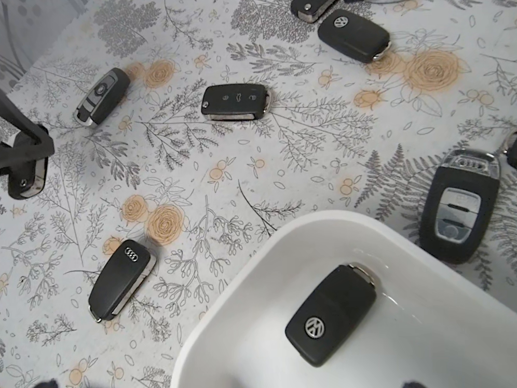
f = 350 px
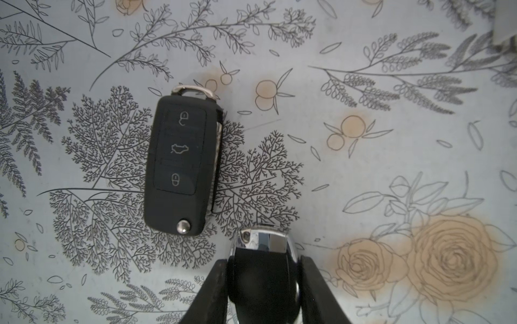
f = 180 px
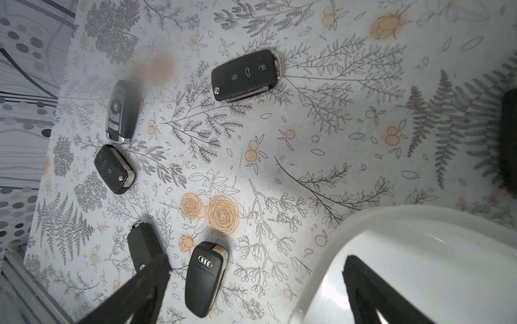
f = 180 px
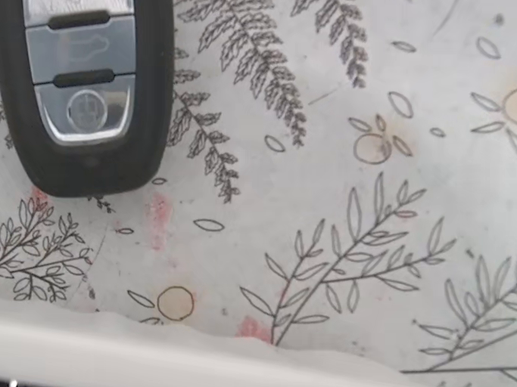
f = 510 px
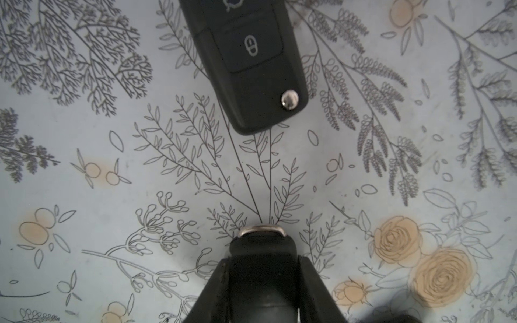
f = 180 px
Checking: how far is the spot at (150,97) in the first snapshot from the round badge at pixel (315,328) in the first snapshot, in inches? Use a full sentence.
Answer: Taking depth into account, the spot at (150,97) in the first snapshot and the round badge at pixel (315,328) in the first snapshot are 11.5 in apart.
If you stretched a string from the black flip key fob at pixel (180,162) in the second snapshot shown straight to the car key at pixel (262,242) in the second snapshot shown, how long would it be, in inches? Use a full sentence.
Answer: The black flip key fob at pixel (180,162) in the second snapshot shown and the car key at pixel (262,242) in the second snapshot shown are 2.0 in apart.
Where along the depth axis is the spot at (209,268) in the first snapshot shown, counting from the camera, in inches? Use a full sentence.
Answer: In camera coordinates, the spot at (209,268) in the first snapshot shown has a depth of 11.4 in.
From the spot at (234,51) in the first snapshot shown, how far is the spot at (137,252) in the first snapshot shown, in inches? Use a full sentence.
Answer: The actual distance between the spot at (234,51) in the first snapshot shown and the spot at (137,252) in the first snapshot shown is close to 9.0 in.
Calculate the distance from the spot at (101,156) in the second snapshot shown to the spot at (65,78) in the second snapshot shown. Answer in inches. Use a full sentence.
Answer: The spot at (101,156) in the second snapshot shown and the spot at (65,78) in the second snapshot shown sit about 1.9 in from each other.
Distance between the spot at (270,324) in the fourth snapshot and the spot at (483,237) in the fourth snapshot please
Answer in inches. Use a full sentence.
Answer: Between the spot at (270,324) in the fourth snapshot and the spot at (483,237) in the fourth snapshot, the distance is 2.0 in.
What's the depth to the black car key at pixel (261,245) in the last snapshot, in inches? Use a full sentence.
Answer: The black car key at pixel (261,245) in the last snapshot sits 3.3 in from the camera.
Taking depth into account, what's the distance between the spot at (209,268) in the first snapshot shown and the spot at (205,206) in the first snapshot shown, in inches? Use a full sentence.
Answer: The Euclidean distance from the spot at (209,268) in the first snapshot shown to the spot at (205,206) in the first snapshot shown measures 2.2 in.
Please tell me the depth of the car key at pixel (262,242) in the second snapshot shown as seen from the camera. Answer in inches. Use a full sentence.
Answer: Relative to the camera, the car key at pixel (262,242) in the second snapshot shown sits at a depth of 3.4 in.
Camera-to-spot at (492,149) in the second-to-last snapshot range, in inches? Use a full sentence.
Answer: The camera is separated from the spot at (492,149) in the second-to-last snapshot by 5.4 in.
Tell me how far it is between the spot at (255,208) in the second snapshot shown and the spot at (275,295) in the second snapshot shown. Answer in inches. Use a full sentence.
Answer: The Euclidean distance from the spot at (255,208) in the second snapshot shown to the spot at (275,295) in the second snapshot shown measures 1.5 in.
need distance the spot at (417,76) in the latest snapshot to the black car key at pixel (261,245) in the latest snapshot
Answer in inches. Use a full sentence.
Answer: The vector from the spot at (417,76) in the latest snapshot to the black car key at pixel (261,245) in the latest snapshot has a length of 4.1 in.
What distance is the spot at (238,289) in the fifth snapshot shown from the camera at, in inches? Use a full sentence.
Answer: The distance between the lens and the spot at (238,289) in the fifth snapshot shown is 3.2 in.
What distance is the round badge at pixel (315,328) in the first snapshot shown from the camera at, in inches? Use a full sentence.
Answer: By my estimate, the round badge at pixel (315,328) in the first snapshot shown is 9.1 in from the camera.
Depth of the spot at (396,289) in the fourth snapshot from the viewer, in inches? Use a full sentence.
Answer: The z-distance from the camera to the spot at (396,289) in the fourth snapshot is 5.2 in.
